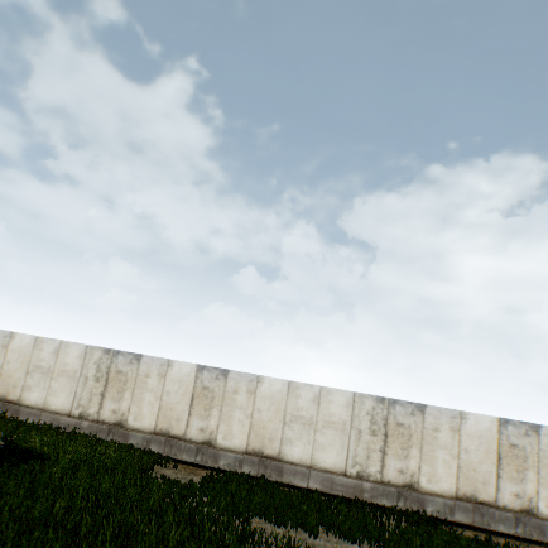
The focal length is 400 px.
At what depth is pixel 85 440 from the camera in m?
13.4

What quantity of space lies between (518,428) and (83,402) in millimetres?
16182

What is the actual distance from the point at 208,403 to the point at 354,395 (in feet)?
18.1

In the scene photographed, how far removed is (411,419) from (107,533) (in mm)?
11146

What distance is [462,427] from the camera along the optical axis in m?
14.4

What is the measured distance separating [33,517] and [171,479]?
5410mm

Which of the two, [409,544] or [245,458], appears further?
[245,458]

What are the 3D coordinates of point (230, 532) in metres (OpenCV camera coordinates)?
(-0.93, 5.47, 8.08)

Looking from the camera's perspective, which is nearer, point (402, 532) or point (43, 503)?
point (43, 503)

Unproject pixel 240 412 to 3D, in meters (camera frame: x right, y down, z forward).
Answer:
(-1.32, 5.42, 15.08)

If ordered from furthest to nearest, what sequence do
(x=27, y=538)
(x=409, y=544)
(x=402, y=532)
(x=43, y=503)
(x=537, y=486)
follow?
1. (x=537, y=486)
2. (x=402, y=532)
3. (x=409, y=544)
4. (x=43, y=503)
5. (x=27, y=538)

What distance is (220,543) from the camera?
776 centimetres

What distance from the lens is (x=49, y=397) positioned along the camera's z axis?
621 inches

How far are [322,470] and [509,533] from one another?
20.3ft

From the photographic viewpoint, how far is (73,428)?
14936 millimetres

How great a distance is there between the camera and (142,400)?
15457 mm

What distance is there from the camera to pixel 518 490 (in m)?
13.8

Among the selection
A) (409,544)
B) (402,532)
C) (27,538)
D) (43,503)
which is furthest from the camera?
(402,532)

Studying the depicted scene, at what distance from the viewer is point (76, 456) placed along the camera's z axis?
1143 cm

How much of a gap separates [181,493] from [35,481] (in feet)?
12.0

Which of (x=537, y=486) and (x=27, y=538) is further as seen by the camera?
(x=537, y=486)

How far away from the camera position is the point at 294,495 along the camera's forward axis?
39.0 ft

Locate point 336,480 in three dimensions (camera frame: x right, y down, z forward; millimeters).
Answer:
(2186, 7469, 14152)
